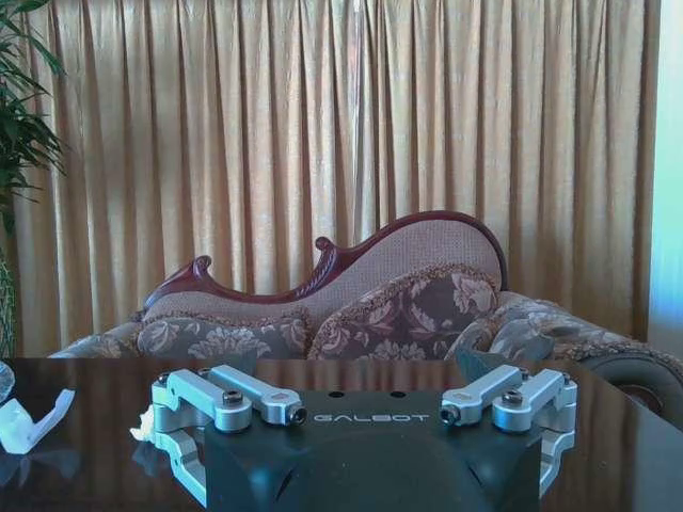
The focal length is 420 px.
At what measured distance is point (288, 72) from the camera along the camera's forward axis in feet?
7.718

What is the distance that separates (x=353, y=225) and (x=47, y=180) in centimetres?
181.9

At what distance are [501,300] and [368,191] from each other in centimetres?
103.5

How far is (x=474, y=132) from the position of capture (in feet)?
7.749

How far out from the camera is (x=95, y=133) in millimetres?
2422

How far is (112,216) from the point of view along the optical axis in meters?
2.464

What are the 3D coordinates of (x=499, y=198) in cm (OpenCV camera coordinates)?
(92.8, -34.1, 237.3)

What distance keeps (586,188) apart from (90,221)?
2.887m

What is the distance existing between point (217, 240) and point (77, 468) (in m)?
2.113

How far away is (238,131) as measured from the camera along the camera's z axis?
7.831 feet

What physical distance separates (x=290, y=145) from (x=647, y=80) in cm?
198.1

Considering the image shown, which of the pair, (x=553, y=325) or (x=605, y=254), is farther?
(x=605, y=254)

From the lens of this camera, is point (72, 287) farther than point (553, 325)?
Yes

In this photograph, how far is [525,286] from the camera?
7.834ft

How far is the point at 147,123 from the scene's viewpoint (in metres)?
2.411

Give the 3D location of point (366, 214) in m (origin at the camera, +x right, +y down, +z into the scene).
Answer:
(0.168, -0.251, 2.390)

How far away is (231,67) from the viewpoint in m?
2.362

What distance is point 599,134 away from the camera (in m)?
2.325

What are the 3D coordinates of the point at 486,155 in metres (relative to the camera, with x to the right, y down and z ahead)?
(0.848, -0.591, 2.370)

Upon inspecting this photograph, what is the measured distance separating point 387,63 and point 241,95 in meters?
0.848
